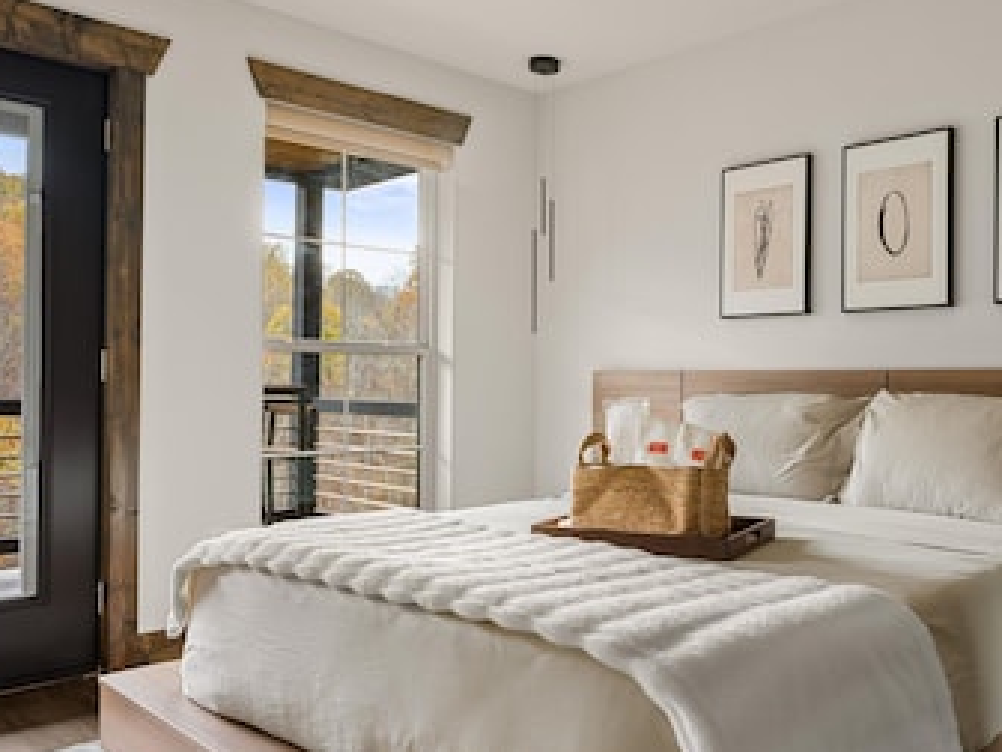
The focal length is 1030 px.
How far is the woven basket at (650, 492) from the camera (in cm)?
240.4
